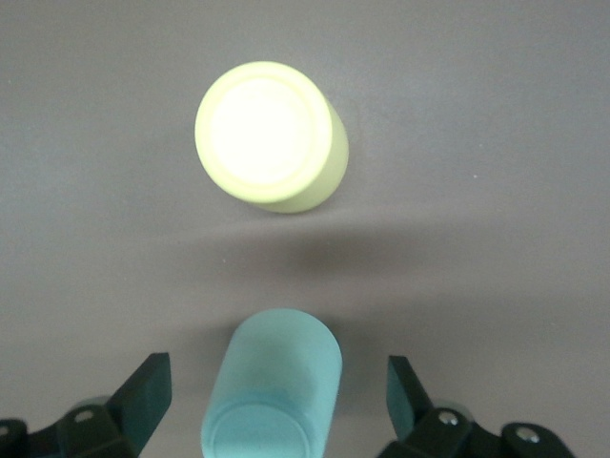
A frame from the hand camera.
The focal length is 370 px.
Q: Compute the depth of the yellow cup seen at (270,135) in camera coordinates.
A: The camera sees the yellow cup seen at (270,135) at a depth of 14.7 centimetres.
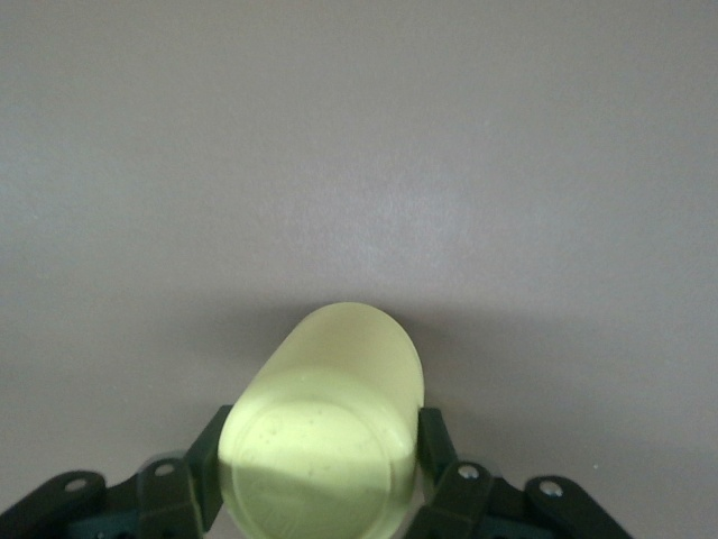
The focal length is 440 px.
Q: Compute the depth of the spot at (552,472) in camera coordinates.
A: The camera sees the spot at (552,472) at a depth of 19.6 centimetres.
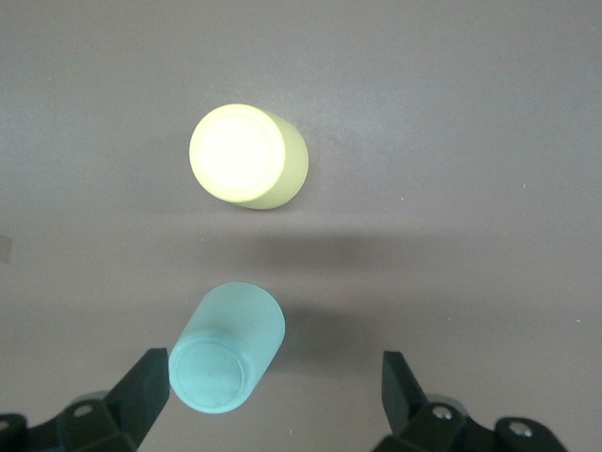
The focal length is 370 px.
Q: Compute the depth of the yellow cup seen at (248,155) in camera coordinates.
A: The camera sees the yellow cup seen at (248,155) at a depth of 20.9 centimetres.
